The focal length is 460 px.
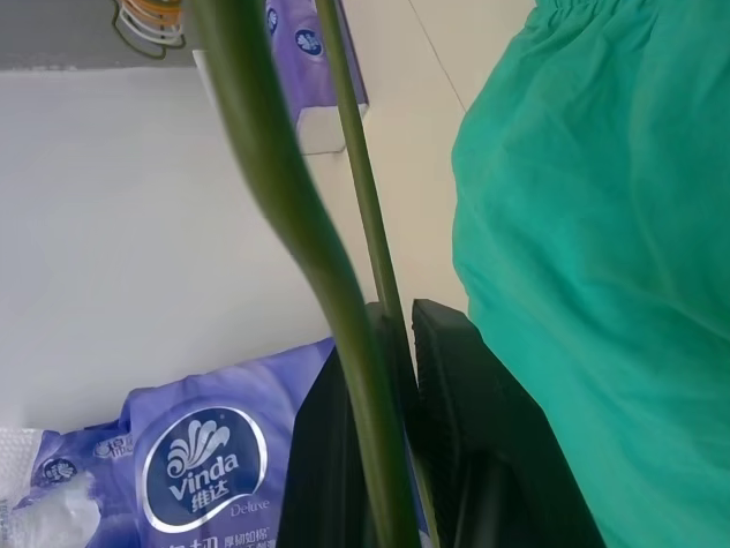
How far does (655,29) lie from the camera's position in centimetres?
13.2

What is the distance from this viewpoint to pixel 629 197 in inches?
5.93

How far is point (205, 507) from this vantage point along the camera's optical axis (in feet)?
1.302

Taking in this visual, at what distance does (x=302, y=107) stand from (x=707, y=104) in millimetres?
303

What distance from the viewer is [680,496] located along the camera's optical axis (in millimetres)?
153

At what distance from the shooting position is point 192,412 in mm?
422

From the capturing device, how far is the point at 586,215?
0.168m

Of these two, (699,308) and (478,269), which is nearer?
(699,308)

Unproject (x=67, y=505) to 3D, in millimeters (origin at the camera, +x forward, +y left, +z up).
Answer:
(453, 303, -237)

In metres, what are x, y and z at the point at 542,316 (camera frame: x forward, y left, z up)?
(0.199, -0.078, -0.019)

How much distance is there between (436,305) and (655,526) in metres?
0.149

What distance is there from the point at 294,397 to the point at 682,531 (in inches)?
11.93

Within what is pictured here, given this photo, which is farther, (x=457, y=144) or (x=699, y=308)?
(x=457, y=144)

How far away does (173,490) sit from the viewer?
1.329 feet

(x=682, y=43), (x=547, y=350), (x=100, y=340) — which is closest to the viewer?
(x=682, y=43)

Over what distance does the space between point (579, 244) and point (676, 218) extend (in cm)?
4.0

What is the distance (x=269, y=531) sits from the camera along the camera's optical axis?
38.2cm

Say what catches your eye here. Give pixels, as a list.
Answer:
- wire hanger (284, 203)
